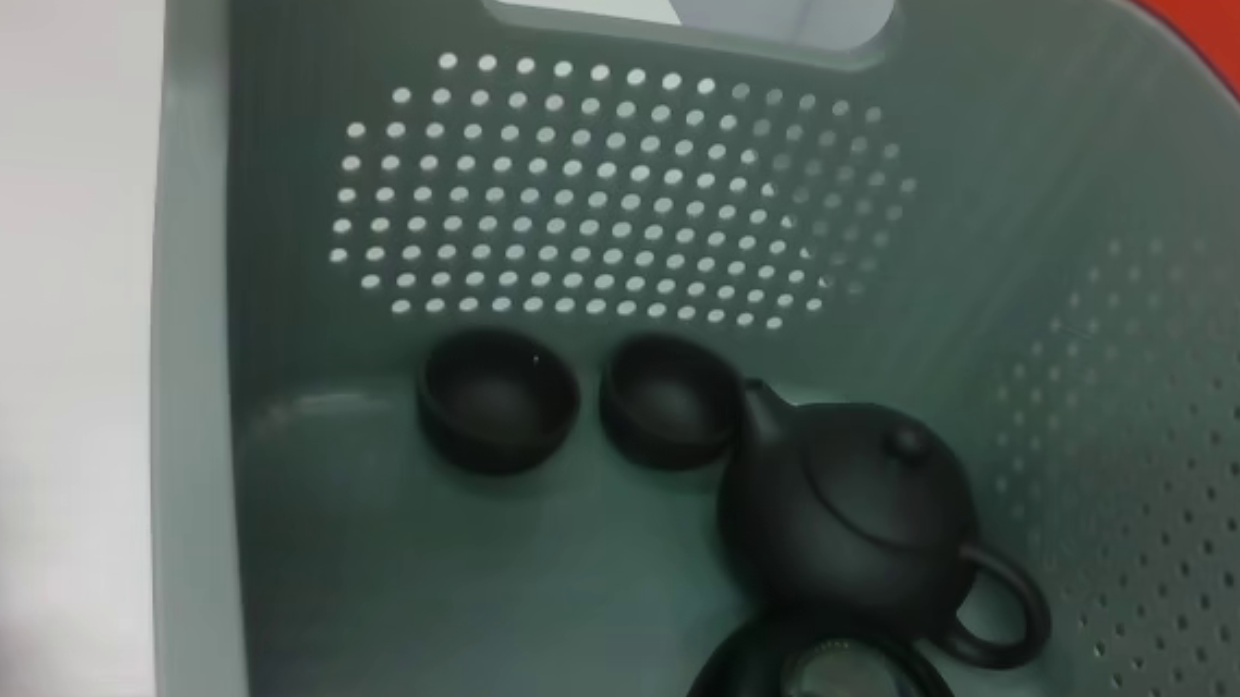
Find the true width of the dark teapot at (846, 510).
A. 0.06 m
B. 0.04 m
A.
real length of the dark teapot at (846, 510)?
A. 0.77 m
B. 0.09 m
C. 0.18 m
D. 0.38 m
B.
